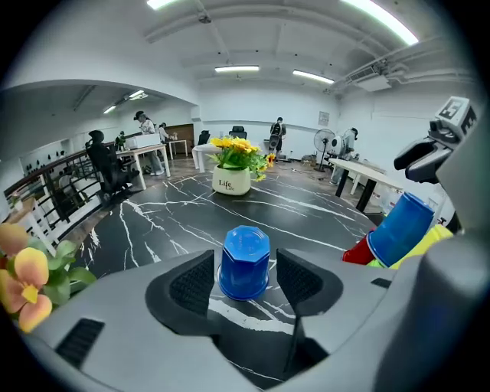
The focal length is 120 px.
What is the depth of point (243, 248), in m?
0.098
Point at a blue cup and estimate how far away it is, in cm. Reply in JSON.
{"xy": [243, 269], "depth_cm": 9.1}
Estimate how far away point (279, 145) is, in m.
3.863
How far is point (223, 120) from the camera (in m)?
4.088
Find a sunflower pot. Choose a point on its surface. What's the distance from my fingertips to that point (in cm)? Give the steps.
Where the fingertips would meet: pixel (252, 247), depth ≈ 11.0 cm
Sunflower pot: pixel (227, 181), depth ≈ 34.0 cm
Ahead = object depth − fingertip depth = 34.0 − 11.0 = 23.0 cm
Right of the fingertips ≈ -5.9 cm
Down from the fingertips ≈ -9.1 cm
Distance = √(ahead² + right² + down²) = √(23.0² + (-5.9)² + (-9.1)²) = 25.4 cm
